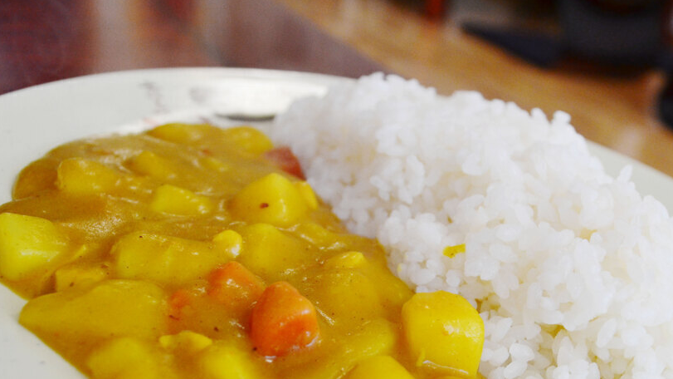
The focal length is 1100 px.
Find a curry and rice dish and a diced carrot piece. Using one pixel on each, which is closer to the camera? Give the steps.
Curry and rice dish: at (362, 279), depth ≈ 27.9 cm
Diced carrot piece: at (282, 320), depth ≈ 25.1 cm
Compare the depths: 25.1 < 27.9
Closer: diced carrot piece
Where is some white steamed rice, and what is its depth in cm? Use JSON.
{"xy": [523, 248], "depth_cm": 30.2}
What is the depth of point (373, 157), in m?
0.357
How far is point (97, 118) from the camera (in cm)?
34.3
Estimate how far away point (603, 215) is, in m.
0.301
